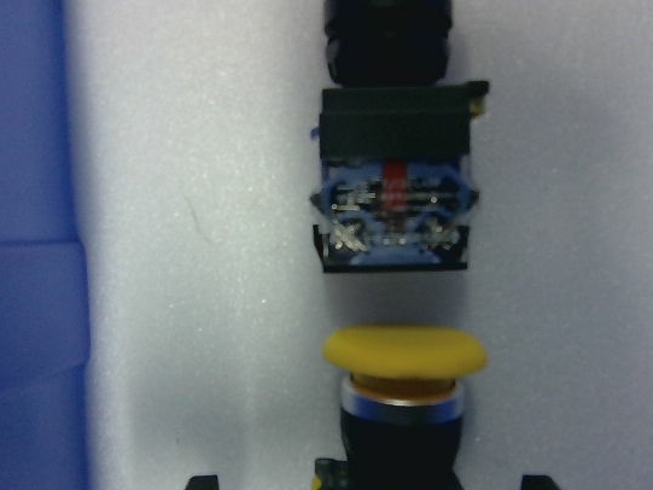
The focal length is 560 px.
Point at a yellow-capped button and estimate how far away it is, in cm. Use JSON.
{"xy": [400, 353], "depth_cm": 13.0}
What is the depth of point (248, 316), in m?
0.15
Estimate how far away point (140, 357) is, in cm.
15.5
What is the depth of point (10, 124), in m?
0.12
